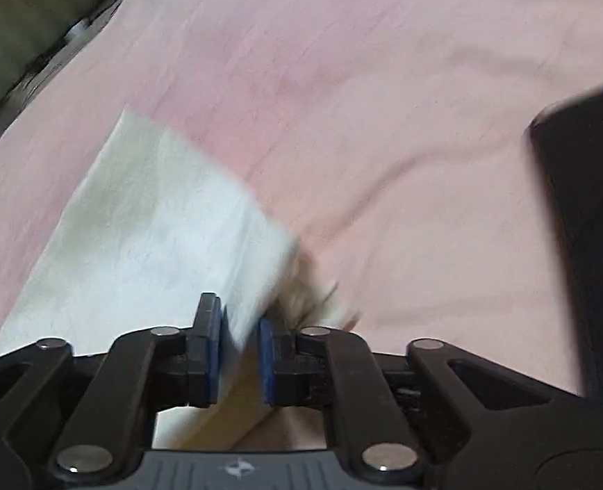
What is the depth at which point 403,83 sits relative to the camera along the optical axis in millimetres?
208

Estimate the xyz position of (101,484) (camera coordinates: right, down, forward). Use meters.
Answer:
(-0.023, 0.029, 0.053)

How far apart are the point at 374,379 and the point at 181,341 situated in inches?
1.58

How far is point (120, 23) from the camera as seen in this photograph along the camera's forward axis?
2.357 feet

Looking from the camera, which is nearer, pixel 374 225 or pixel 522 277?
pixel 522 277

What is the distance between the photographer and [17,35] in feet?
4.26

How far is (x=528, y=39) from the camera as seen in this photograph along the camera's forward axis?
0.18m

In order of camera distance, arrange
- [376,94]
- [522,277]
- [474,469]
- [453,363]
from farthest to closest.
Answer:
[376,94], [522,277], [453,363], [474,469]

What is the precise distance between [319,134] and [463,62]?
0.07 metres

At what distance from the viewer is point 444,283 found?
14.9cm

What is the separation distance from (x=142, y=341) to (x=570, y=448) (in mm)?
73

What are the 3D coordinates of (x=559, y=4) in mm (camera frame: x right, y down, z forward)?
(109, -94, 174)

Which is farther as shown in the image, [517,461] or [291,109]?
[291,109]

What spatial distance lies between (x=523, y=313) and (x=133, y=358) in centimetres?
9.9

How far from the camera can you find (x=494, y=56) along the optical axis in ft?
0.60

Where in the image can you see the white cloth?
[161,233]

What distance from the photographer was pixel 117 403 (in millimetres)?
68

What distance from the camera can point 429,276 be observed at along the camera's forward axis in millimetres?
153
